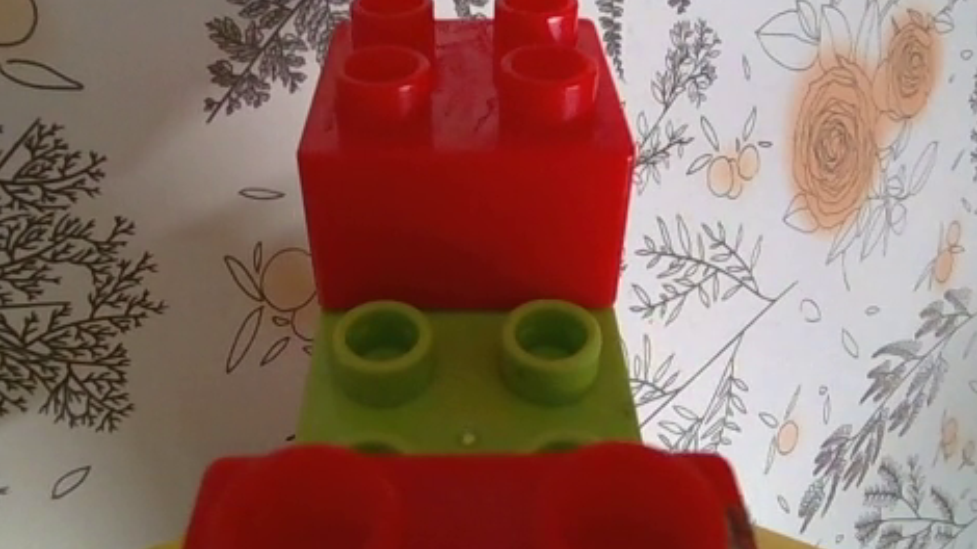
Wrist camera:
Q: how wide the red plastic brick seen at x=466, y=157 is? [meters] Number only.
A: 0.031
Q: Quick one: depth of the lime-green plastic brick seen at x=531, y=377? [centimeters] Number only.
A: 7.5
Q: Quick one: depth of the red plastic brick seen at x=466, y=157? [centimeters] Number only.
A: 7.5
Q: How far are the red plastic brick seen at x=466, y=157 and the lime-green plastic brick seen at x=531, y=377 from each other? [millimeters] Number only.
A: 21
